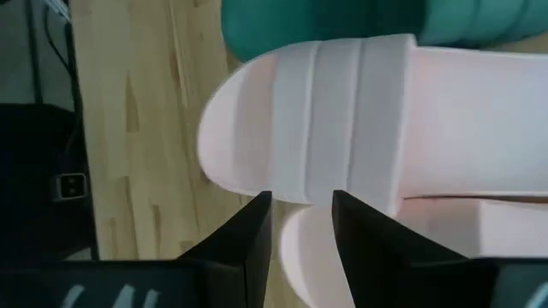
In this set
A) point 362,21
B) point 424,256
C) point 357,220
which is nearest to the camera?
point 424,256

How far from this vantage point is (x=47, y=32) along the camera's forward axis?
22.50 inches

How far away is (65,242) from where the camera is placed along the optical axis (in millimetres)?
531

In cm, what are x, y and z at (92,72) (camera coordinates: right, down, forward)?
(-35.2, -16.0, 52.7)

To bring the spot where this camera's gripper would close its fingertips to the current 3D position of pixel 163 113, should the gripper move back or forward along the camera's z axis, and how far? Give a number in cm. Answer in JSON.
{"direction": "forward", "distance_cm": 35.8}

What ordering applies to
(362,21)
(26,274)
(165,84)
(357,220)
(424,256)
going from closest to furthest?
(26,274), (424,256), (357,220), (362,21), (165,84)

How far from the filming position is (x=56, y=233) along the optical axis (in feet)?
1.693

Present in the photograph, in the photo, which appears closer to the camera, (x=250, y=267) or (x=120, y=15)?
(x=250, y=267)

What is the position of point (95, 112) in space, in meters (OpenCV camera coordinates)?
(-0.343, -0.083, 0.523)

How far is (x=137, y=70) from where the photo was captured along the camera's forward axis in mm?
488

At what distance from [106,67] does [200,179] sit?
290 mm

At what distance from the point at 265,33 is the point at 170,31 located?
32.9cm

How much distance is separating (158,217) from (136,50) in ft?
0.974

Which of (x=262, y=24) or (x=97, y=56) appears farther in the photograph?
(x=97, y=56)

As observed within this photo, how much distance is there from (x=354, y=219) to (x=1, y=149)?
638 mm

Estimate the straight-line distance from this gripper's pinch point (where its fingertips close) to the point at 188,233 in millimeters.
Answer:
389

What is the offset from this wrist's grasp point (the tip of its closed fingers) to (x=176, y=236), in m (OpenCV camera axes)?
(-0.175, 0.114, 0.349)

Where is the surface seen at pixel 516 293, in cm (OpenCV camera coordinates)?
(3.1, 1.8, 3.6)

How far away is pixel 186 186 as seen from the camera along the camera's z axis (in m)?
0.453

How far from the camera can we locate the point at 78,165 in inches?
20.26

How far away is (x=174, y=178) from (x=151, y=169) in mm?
50

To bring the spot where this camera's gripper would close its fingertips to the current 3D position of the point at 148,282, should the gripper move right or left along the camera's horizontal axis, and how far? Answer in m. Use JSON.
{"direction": "left", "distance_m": 0.027}

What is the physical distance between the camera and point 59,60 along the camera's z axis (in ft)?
1.822

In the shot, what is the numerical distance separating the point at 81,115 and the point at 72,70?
0.094m

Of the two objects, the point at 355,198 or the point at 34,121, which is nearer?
the point at 355,198

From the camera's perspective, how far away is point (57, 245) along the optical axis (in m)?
0.527

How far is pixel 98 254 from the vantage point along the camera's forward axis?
51.5cm
